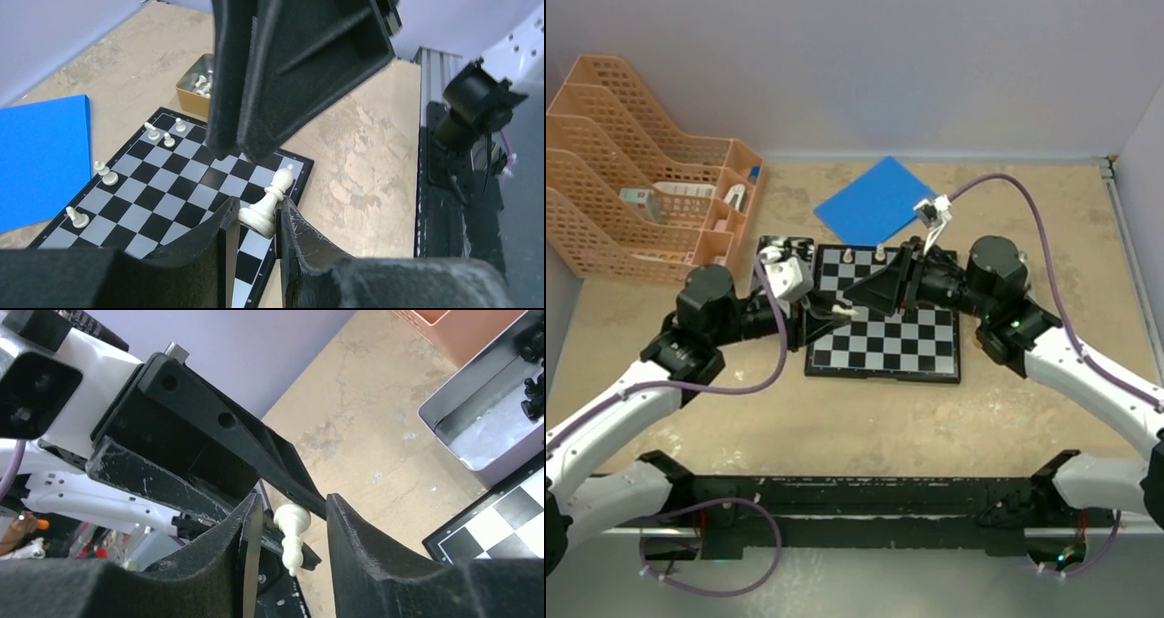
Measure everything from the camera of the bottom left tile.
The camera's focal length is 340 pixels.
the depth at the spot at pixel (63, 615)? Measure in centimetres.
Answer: approx. 3.3cm
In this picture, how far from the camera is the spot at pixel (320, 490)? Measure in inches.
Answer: approx. 20.7in
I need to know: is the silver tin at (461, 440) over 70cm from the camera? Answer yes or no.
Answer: no
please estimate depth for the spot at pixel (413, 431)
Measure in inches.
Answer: approx. 17.4in
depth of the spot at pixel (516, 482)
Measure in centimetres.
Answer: approx. 30.8cm
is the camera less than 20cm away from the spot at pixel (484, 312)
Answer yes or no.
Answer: no
